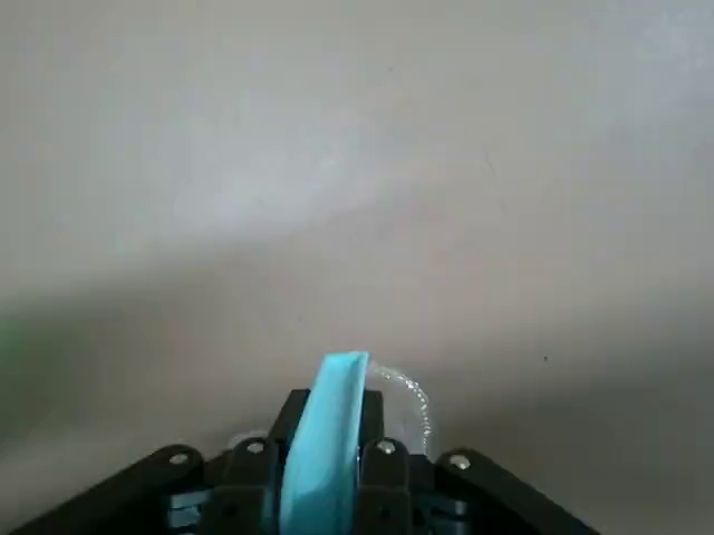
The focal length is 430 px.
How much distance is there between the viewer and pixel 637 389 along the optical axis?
37.8 cm

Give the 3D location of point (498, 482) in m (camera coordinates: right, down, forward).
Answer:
(0.031, 0.046, 0.095)

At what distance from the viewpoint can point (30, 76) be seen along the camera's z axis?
445 millimetres

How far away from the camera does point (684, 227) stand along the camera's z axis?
0.367 meters

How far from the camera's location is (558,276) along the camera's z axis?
383mm

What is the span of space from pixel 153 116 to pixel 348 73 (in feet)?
0.656

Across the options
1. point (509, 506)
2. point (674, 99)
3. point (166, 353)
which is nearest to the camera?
point (509, 506)

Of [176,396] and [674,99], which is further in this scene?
[176,396]

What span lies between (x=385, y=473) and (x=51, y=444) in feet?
1.689

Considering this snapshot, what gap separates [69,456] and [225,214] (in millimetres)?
313

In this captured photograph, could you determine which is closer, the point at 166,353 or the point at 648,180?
the point at 648,180

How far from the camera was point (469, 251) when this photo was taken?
1.288ft

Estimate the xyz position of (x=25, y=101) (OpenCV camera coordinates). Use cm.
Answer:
(-34.8, -17.9, 44.8)

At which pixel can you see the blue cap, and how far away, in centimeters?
[329, 439], 11.6 centimeters

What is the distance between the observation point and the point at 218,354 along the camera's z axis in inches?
16.95

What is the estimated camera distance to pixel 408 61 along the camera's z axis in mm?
393

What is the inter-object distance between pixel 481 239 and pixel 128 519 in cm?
35.1

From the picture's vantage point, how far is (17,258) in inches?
18.01
